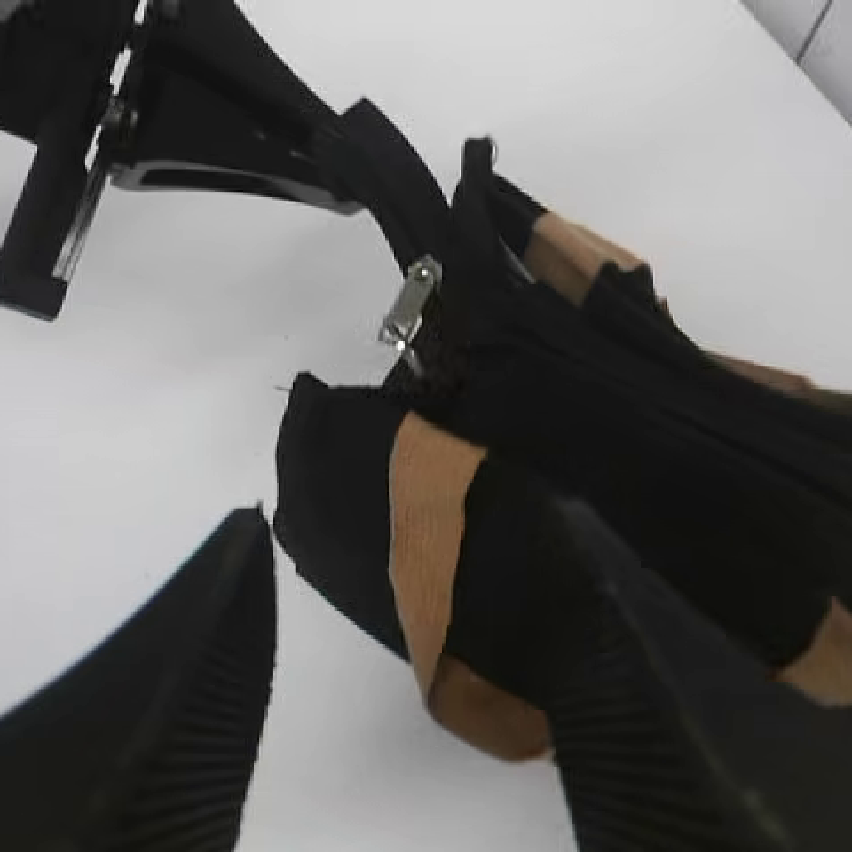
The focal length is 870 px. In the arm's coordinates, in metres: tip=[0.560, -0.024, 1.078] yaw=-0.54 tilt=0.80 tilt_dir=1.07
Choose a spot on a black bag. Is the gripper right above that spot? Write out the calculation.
Black bag: pixel (645, 442)
Spot straight below the gripper: (421, 677)
Error right in the picture ≈ 0.066 m
Error up in the picture ≈ 0.056 m
Picture right, in the arm's axes = (cos(yaw), sin(yaw)) = (cos(-0.54), sin(-0.54)) = (0.858, -0.514)
Picture up, in the arm's axes = (-sin(yaw), cos(yaw)) = (0.514, 0.858)
Move = error right * picture right + error up * picture up = 0.066 * (0.858, -0.514) + 0.056 * (0.514, 0.858) = (0.085, 0.014) m
Goal = tip + move = (0.560, -0.024) + (0.085, 0.014) = (0.645, -0.010) m
Distance to move = sqrt(0.085^2 + 0.014^2) = 0.086 m
Lined up (within 0.02 m)? 0.086 >= 0.02, so no
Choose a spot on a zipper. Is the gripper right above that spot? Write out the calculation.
Zipper: pixel (409, 306)
Spot straight below the gripper: (421, 677)
Error right in the picture ≈ -0.002 m
Error up in the picture ≈ 0.102 m
Picture right, in the arm's axes = (cos(yaw), sin(yaw)) = (cos(-0.54), sin(-0.54)) = (0.858, -0.514)
Picture up, in the arm's axes = (-sin(yaw), cos(yaw)) = (0.514, 0.858)
Move = error right * picture right + error up * picture up = -0.002 * (0.858, -0.514) + 0.102 * (0.514, 0.858) = (0.051, 0.089) m
Goal = tip + move = (0.560, -0.024) + (0.051, 0.089) = (0.611, 0.065) m
Distance to move = sqrt(0.051^2 + 0.089^2) = 0.103 m
Lined up (within 0.02 m)? 0.103 >= 0.02, so no
